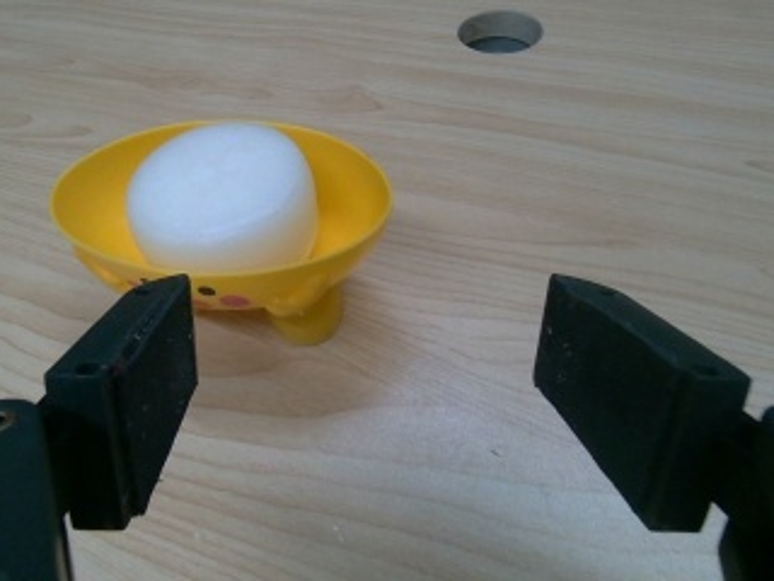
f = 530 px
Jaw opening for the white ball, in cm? 6.3 centimetres
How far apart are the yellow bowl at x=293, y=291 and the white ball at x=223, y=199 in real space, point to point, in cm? 3.7 centimetres
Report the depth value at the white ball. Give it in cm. 17.0 centimetres
